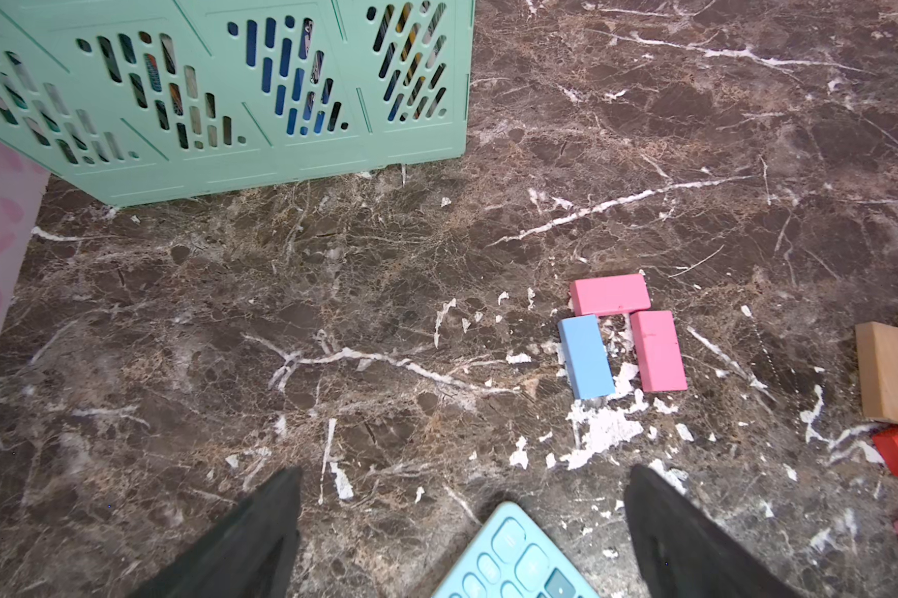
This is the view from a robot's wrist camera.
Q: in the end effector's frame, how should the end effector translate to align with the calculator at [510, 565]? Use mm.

Right 32 millimetres / down 169 millimetres

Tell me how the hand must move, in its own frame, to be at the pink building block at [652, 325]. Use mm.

Right 155 millimetres / down 61 millimetres / forward 175 millimetres

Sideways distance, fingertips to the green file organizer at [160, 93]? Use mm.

Left 198 millimetres

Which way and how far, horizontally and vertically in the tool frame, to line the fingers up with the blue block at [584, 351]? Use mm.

Right 96 millimetres / down 74 millimetres

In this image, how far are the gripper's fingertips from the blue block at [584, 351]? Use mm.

201 millimetres

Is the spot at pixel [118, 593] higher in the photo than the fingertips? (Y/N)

N

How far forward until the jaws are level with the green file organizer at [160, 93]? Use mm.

193 millimetres

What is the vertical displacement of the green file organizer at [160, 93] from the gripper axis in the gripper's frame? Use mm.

Up 97 millimetres

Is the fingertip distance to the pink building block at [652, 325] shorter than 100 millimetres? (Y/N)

N

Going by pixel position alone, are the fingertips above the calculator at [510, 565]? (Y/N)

Y

